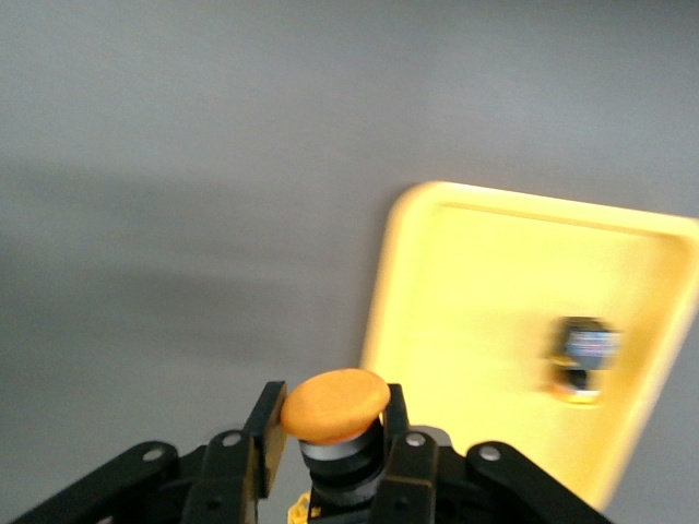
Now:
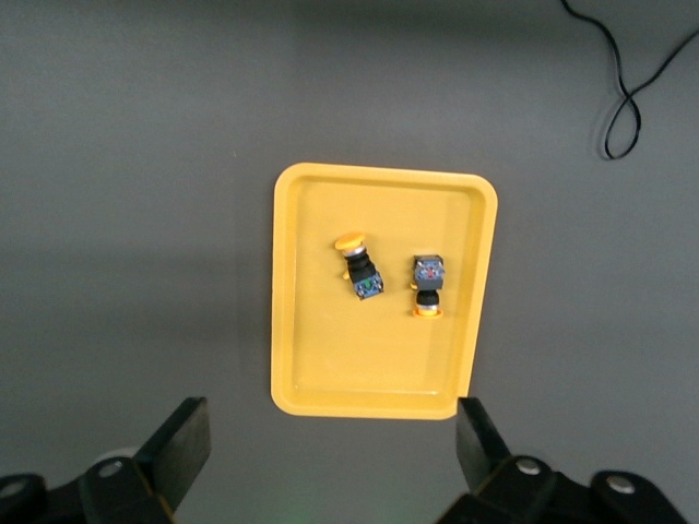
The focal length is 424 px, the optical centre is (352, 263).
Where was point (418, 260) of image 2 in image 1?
[574, 329]
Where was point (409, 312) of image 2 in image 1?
[538, 387]
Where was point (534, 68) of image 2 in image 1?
out of view
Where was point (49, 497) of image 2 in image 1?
on the gripper
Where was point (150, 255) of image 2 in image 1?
[193, 285]
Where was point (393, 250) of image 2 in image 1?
[535, 307]
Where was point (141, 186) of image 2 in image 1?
[190, 186]
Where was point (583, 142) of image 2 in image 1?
out of view
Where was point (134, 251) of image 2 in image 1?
[171, 277]
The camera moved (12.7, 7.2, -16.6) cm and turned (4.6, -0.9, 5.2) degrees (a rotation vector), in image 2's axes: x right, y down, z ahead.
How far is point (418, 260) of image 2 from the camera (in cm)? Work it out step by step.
Same point in image 1: (574, 329)
Lens distortion: small
Without the rotation = (574, 329) rotated by (-4.6, 0.9, -5.2) degrees = (593, 344)
Disparity in x = 593 - 418 = 175 px
Pixels from centre = 593 - 352 = 241 px
Depth = (focal length * move right - pixels from centre * move ahead) / disparity = (424 * 12.7 - 241 * (-16.6)) / 175 = (5384.8 - (-4000.6)) / 175 = 9385.4 / 175 = 53.6 cm
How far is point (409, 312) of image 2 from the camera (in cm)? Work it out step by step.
Same point in image 1: (538, 387)
Lens distortion: small
Without the rotation = (538, 387) rotated by (-4.6, 0.9, -5.2) degrees = (563, 407)
Disparity in x = 563 - 409 = 154 px
Pixels from centre = 563 - 352 = 211 px
Depth = (focal length * move right - pixels from centre * move ahead) / disparity = (424 * 12.7 - 211 * (-16.6)) / 154 = (5384.8 - (-3502.6)) / 154 = 8887.4 / 154 = 57.7 cm
